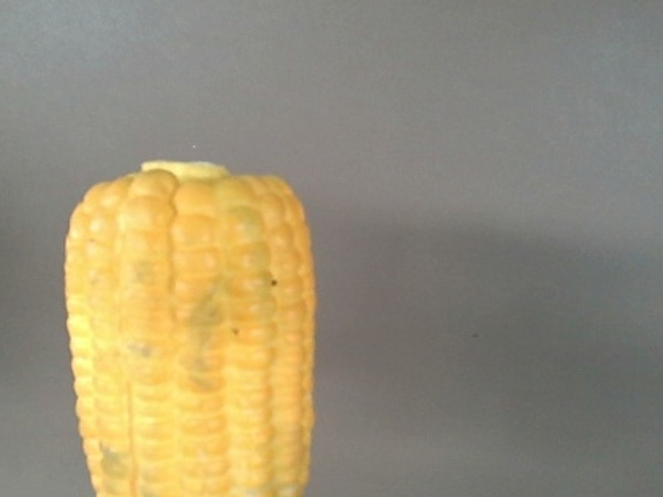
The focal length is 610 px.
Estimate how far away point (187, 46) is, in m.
0.467
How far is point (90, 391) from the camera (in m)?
0.115
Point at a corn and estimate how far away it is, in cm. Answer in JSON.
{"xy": [189, 268], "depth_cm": 10.3}
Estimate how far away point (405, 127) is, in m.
0.469
